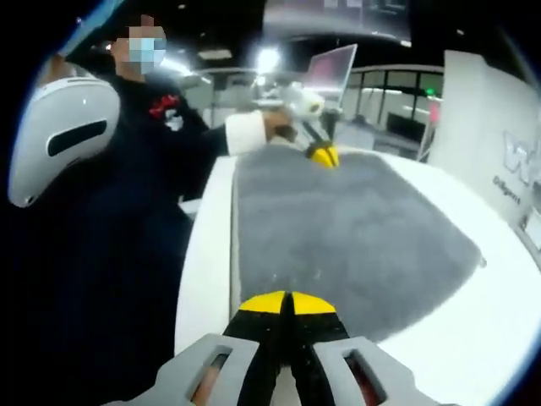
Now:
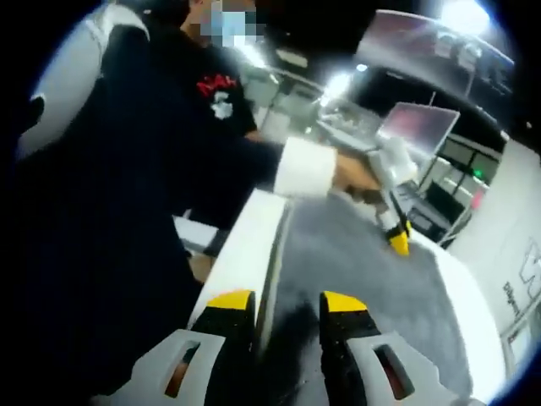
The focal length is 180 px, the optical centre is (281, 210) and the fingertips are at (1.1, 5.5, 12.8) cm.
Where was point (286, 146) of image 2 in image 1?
[227, 124]
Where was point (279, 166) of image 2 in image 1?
[226, 137]
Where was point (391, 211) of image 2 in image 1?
[302, 135]
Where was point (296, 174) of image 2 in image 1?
[238, 138]
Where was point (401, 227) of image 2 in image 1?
[317, 145]
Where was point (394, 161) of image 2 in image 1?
[291, 97]
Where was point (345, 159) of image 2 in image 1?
[267, 115]
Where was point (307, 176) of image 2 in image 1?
[245, 136]
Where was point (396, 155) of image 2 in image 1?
[291, 93]
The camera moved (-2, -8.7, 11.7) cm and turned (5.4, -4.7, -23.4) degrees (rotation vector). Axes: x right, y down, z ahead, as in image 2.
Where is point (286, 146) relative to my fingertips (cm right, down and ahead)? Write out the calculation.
Same point in image 1: (227, 124)
Lens distortion: too large to triangulate
Depth by eye ≈ 25.1 cm
Right of the camera ≈ 0.7 cm
Down from the camera ≈ -9.3 cm
Offset = (right, down, depth) - fingertips = (0.7, -9.3, 25.1) - (1.1, 5.5, 12.8) = (-0.4, -14.8, 12.3) cm
Between the fingers? no
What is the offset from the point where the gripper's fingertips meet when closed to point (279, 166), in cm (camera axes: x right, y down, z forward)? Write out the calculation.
Same point in image 1: (226, 137)
Lens distortion: too large to triangulate
Depth by eye ≈ 24.8 cm
Right of the camera ≈ -0.4 cm
Down from the camera ≈ -6.3 cm
Offset = (right, down, depth) - fingertips = (-0.4, -6.3, 24.8) - (1.1, 5.5, 12.8) = (-1.5, -11.8, 12.0) cm
Between the fingers? no
